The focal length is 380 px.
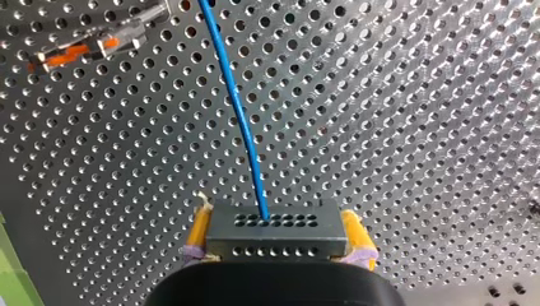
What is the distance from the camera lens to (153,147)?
35.6 cm

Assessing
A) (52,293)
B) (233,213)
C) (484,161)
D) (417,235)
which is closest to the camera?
(233,213)

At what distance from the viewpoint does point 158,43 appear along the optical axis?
31.3 cm

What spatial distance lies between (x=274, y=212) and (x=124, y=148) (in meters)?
0.28

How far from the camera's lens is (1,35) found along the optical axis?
306 mm

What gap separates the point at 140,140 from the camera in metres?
0.36

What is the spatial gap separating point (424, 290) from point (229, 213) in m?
0.41

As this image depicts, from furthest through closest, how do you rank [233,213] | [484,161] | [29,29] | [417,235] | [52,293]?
[52,293] > [417,235] > [484,161] > [29,29] > [233,213]

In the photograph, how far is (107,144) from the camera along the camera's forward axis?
0.35m

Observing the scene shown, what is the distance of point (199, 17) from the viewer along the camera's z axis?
30.5 centimetres

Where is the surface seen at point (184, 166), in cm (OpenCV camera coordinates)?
(-8.4, 0.2, 36.7)

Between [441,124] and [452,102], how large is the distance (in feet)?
0.08

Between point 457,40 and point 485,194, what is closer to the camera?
point 457,40

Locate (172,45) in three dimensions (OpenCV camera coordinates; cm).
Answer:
(-8.1, -9.7, 31.4)

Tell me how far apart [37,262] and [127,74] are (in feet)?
0.80

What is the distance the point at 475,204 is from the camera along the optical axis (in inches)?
15.62

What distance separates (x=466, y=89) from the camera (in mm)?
338

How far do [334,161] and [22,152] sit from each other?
0.955 feet

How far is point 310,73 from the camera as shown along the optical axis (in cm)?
32.7

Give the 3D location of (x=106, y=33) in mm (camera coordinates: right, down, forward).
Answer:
(-73, -57, 170)

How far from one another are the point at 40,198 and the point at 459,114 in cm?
40.8

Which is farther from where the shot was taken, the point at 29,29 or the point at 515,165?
the point at 515,165

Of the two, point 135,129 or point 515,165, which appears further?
point 515,165
